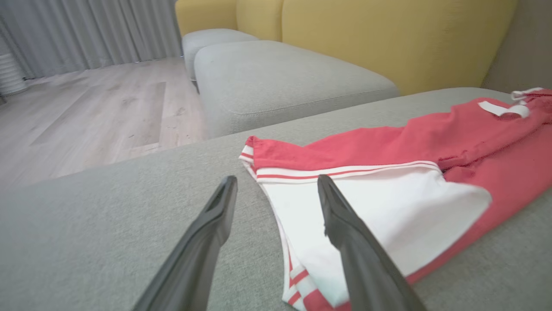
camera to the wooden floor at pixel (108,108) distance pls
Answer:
147.8 centimeters from the camera.
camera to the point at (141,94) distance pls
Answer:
166.6 centimeters from the camera.
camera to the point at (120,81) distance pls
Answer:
203.6 centimeters from the camera.
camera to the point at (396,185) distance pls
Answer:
17.3 centimeters from the camera.
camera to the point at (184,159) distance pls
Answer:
27.5 centimeters from the camera.
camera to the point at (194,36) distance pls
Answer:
182.4 centimeters from the camera.
